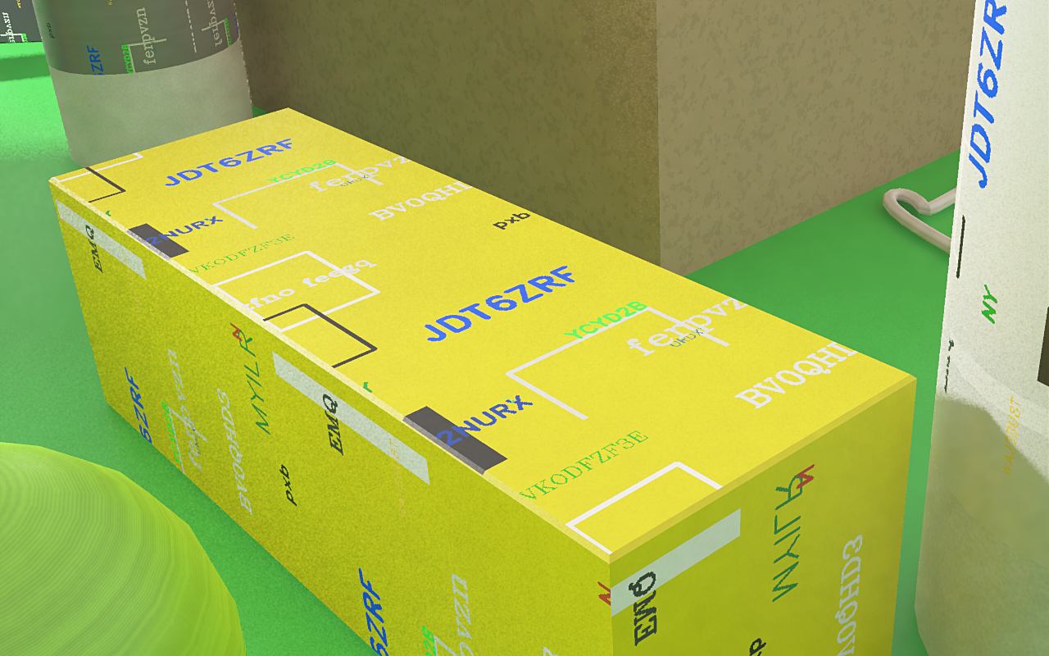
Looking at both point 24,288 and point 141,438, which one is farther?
point 24,288

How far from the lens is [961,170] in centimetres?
21.3

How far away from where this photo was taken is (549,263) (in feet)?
0.85

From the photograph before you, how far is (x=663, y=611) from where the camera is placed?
7.46 inches

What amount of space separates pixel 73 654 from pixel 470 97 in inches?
11.67

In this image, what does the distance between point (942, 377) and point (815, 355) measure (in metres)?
0.03

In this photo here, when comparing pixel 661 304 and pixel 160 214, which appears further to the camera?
pixel 160 214

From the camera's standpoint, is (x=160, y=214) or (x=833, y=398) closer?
(x=833, y=398)

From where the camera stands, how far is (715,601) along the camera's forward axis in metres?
0.20

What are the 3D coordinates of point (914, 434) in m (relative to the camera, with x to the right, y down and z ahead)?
(0.095, 0.026, 0.315)

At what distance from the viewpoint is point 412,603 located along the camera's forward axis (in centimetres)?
23.5

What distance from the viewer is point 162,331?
293mm

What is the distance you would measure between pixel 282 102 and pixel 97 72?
3.30 inches

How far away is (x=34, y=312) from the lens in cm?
40.6

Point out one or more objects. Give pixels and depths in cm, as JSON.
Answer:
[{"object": "box", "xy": [485, 408], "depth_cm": 21.3}]

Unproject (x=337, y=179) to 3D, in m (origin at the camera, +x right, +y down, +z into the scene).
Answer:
(-0.045, -0.035, 0.307)

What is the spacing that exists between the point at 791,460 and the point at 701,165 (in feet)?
0.66

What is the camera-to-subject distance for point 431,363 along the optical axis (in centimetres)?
22.7
